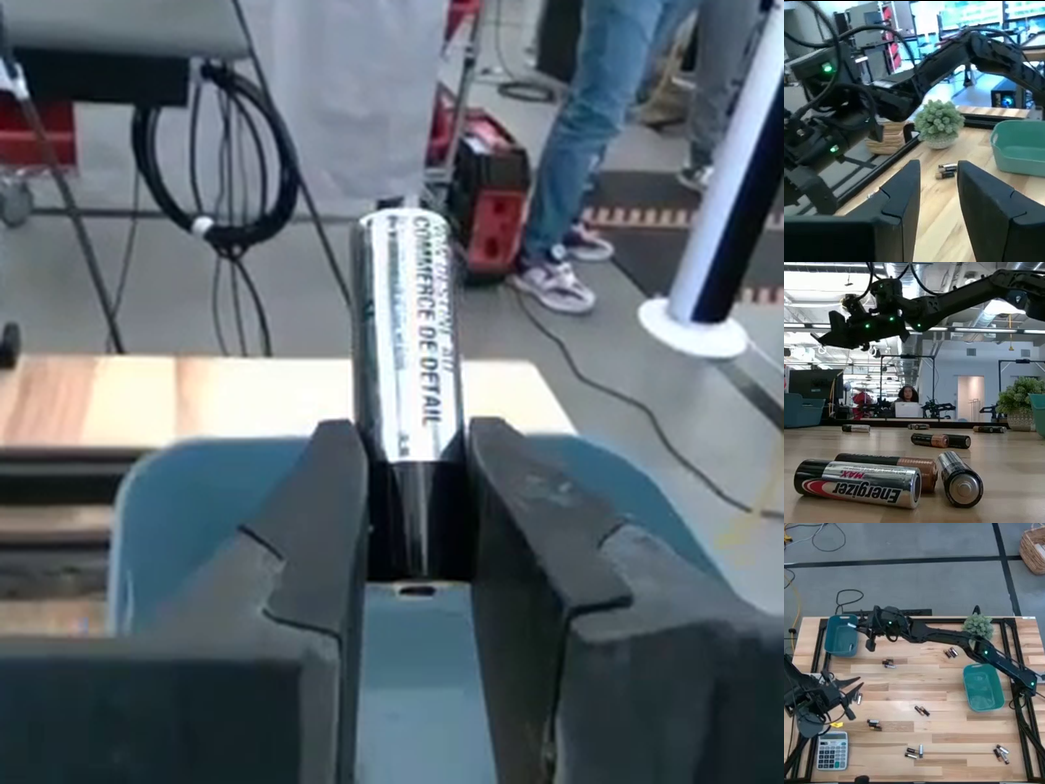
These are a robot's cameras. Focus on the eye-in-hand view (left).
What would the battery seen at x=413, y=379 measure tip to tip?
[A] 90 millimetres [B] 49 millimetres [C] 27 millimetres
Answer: [B]
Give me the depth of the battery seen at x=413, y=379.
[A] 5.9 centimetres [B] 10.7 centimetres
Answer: [B]
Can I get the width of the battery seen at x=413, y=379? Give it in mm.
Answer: 14 millimetres
